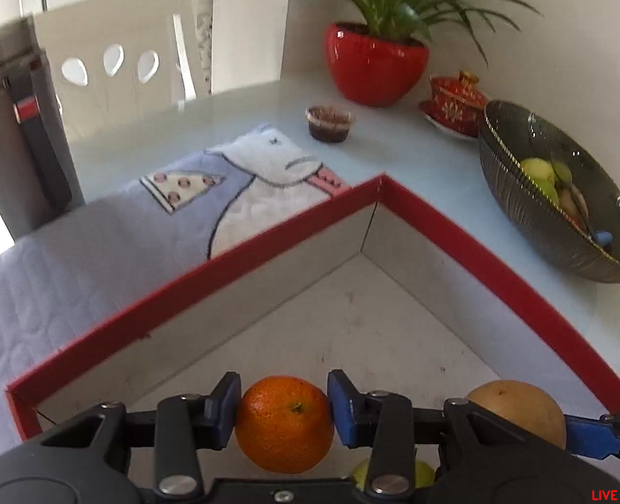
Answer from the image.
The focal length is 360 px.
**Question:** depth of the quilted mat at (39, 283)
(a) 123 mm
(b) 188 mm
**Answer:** b

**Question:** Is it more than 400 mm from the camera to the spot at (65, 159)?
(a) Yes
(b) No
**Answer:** b

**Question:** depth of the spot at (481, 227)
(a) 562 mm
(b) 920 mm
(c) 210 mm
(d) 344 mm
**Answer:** d

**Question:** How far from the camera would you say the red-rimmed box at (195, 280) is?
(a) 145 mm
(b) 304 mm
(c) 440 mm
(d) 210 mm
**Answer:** a

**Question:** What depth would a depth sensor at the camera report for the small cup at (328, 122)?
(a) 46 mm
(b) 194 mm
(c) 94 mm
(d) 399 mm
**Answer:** d

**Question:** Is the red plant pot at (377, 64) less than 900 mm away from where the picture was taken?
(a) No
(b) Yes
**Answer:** b

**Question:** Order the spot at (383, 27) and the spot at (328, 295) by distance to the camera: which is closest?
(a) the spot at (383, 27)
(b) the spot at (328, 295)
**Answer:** b

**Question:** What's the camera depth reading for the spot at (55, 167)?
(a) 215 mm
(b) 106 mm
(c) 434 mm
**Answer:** a

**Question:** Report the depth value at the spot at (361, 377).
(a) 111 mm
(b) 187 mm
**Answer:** b

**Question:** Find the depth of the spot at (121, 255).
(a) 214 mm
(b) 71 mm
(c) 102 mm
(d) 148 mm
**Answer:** a

